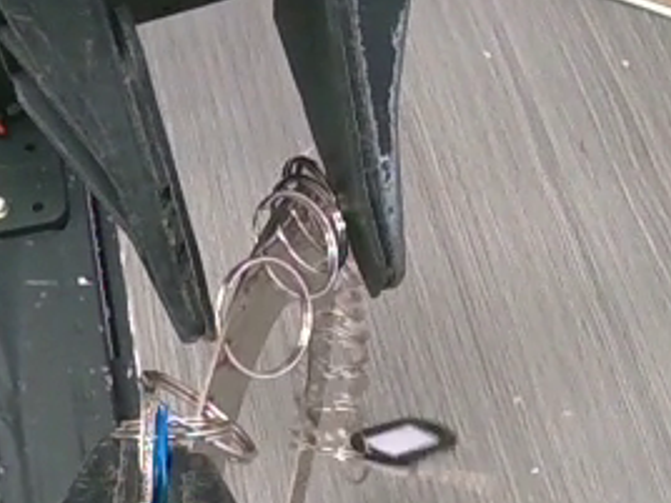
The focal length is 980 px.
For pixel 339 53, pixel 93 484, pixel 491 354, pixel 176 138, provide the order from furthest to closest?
pixel 176 138
pixel 491 354
pixel 339 53
pixel 93 484

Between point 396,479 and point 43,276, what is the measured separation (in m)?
0.20

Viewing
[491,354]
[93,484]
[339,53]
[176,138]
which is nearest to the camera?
[93,484]

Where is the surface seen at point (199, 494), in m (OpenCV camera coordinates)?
(-0.016, 0.029, 0.115)

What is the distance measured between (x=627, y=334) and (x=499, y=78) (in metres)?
0.16

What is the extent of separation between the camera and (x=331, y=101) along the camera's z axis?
0.21 meters

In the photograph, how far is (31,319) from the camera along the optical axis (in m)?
0.48

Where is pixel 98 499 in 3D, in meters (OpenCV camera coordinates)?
(-0.028, 0.029, 0.111)

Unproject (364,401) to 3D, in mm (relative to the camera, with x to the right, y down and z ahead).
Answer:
(13, 71, 466)

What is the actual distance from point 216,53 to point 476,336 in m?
0.22

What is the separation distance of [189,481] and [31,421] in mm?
358

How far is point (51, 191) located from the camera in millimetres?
508

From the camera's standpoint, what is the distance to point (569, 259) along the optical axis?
0.51 metres

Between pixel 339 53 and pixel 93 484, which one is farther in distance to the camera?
pixel 339 53

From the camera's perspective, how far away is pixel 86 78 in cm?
17.6

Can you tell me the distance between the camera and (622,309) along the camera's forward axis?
497 mm

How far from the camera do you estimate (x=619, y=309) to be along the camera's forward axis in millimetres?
497

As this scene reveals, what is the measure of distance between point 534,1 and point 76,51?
1.501 feet

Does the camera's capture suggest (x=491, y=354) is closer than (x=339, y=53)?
No

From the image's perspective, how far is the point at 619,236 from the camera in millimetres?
517

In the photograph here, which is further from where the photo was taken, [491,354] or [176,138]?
[176,138]

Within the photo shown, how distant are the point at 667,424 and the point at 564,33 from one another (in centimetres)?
22.8

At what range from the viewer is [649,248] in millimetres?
514
